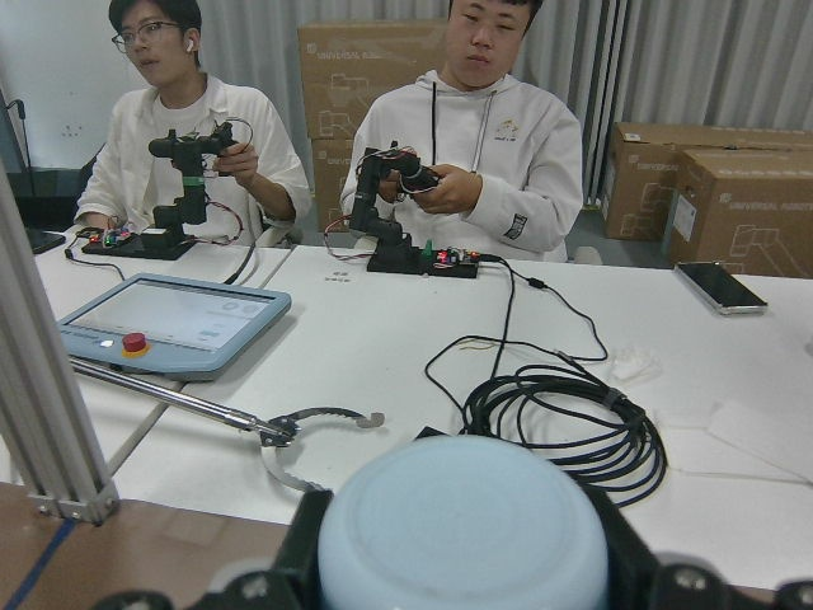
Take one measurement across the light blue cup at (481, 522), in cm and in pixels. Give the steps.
True size ≈ 5.8 cm
Endpoints: (323, 522), (600, 522)
Size in the image = 600 − 323 = 277 px
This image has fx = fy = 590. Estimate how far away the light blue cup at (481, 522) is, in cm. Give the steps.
Depth = focal length × true size ÷ size in the image = 590 × 5.8 ÷ 277 = 12.4 cm
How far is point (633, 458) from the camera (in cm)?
65.6
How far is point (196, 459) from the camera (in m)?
0.668
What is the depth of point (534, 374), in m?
0.797
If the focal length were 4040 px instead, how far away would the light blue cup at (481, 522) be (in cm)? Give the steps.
Depth = focal length × true size ÷ size in the image = 4040 × 5.8 ÷ 277 = 84.6 cm
